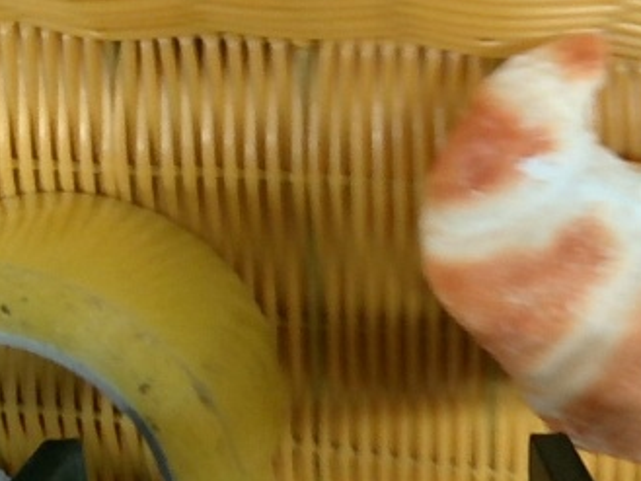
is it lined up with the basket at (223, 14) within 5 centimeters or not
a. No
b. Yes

a

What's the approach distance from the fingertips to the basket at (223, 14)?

8 millimeters

